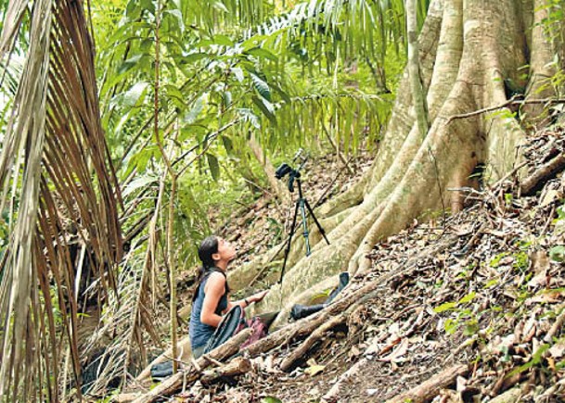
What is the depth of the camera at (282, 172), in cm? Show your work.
Endpoints: (275, 176), (289, 165)
True size: about 14.3 cm
Size in the image = sqrt((289 - 275)^2 + (176 - 165)^2) = 18 px
Focal length: about 670 px
Distance = focal length * true size / size in the image = 670 * 14.3 / 18 = 532.3 cm
